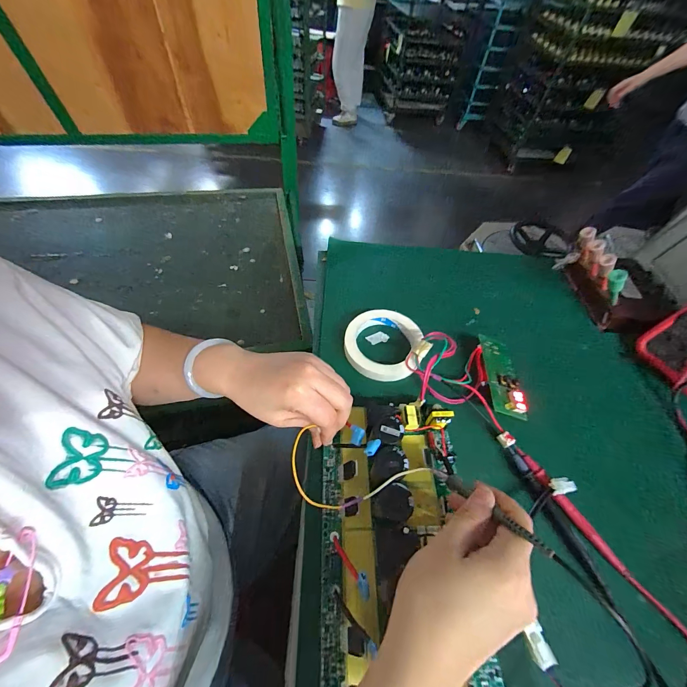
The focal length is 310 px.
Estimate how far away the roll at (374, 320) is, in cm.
41.1
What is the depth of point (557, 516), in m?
0.296
